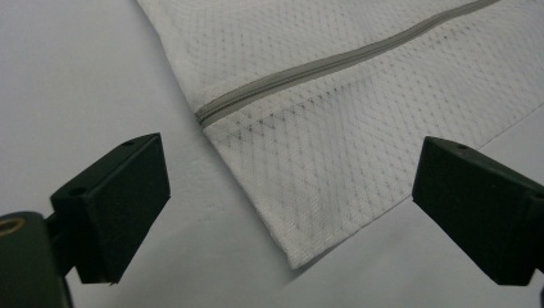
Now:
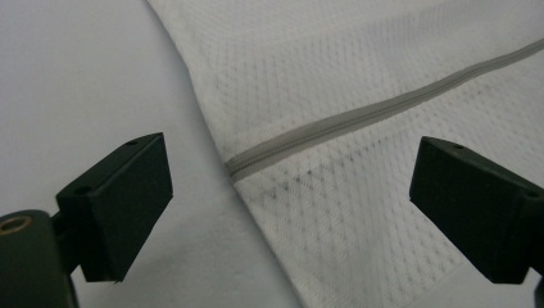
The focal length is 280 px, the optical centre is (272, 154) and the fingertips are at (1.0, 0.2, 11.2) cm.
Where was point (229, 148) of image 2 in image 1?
[197, 100]
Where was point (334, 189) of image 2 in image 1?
[294, 126]
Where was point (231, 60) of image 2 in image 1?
[201, 28]
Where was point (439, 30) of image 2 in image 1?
out of view
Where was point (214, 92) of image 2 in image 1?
[185, 55]
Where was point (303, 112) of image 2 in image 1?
[266, 65]
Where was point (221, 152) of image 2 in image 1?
[191, 104]
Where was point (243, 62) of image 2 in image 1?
[211, 28]
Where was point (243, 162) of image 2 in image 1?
[210, 110]
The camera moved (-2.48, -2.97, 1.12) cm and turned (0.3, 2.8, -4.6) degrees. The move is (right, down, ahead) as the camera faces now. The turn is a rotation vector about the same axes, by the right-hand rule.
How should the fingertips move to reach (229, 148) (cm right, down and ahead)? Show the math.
Same point in image 1: (197, 100)
Lens distortion: small
With the camera's turn undone = (197, 100) rotated by (-0.3, -2.8, 4.6) degrees = (187, 94)
Shift in y = 94 - 148 = -54 px
Pixels from centre = 94 - 154 = -60 px
Depth = (focal length · move down - pixels from centre · move ahead) / shift = (280 · (-2.97) - (-60) · 1.12) / (-54) = (-831.6 - (-67.2)) / (-54) = -764.4 / (-54) = 14.2 cm
Right of the camera = (x - centre x) · depth / focal length = (229 - 272) · 14.2 / 280 = -2.2 cm
Down from the camera = (y - centre y) · depth / focal length = (148 - 154) · 14.2 / 280 = -0.3 cm
From the fingertips = (right, down, depth) - fingertips = (-2.2, -0.3, 14.2) - (1.0, 0.2, 11.2) = (-3.2, -0.5, 3.0) cm
Would closing now pinch that exact spot? no
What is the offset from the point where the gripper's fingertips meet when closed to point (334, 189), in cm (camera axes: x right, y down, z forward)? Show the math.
Same point in image 1: (294, 126)
Lens distortion: small
With the camera's turn undone = (294, 126) rotated by (-0.3, -2.8, 4.6) degrees = (282, 129)
Shift in y = 129 - 189 = -60 px
Pixels from centre = 129 - 154 = -25 px
Depth = (focal length · move down - pixels from centre · move ahead) / shift = (280 · (-2.97) - (-25) · 1.12) / (-60) = (-831.6 - (-28)) / (-60) = -803.6 / (-60) = 13.4 cm
Right of the camera = (x - centre x) · depth / focal length = (334 - 272) · 13.4 / 280 = 3.0 cm
Down from the camera = (y - centre y) · depth / focal length = (189 - 154) · 13.4 / 280 = 1.7 cm
From the fingertips = (right, down, depth) - fingertips = (3.0, 1.7, 13.4) - (1.0, 0.2, 11.2) = (2.0, 1.5, 2.2) cm
Would closing now pinch that exact spot? no
